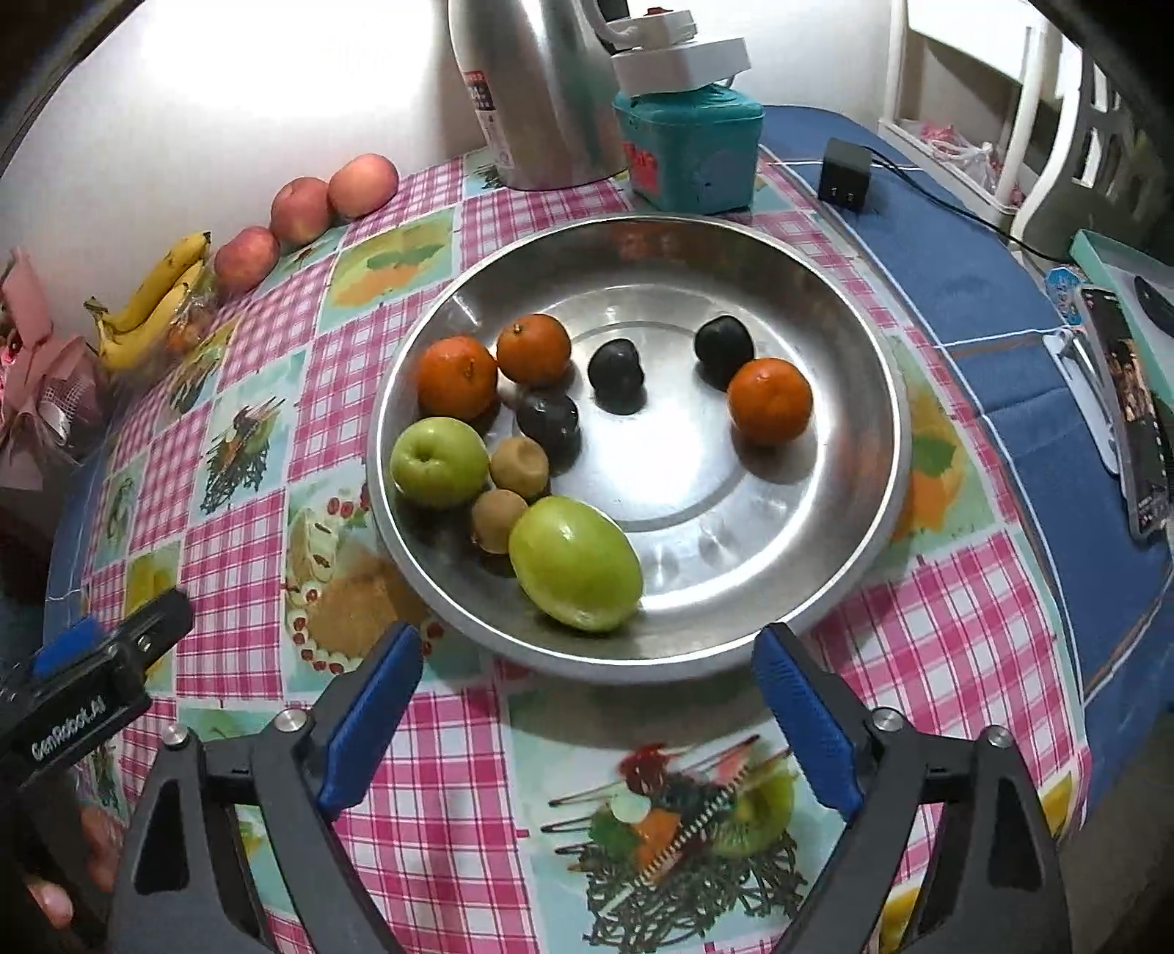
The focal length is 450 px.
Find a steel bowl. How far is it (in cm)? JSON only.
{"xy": [743, 538], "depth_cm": 17.1}
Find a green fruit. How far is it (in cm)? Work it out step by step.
Pixel: (577, 564)
Opposite edges: (524, 513), (628, 616)
Size in the image = sqrt((628 - 524)^2 + (616 - 513)^2) = 146 px
True size: about 4.9 cm
Depth = focal length * true size / size in the image = 450 * 4.9 / 146 = 15.1 cm
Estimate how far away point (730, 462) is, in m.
0.184
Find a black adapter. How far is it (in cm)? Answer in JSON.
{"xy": [845, 173], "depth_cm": 21.5}
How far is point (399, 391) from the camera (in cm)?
19.8
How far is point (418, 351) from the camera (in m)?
0.206
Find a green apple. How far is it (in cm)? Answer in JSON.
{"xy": [438, 459], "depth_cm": 15.6}
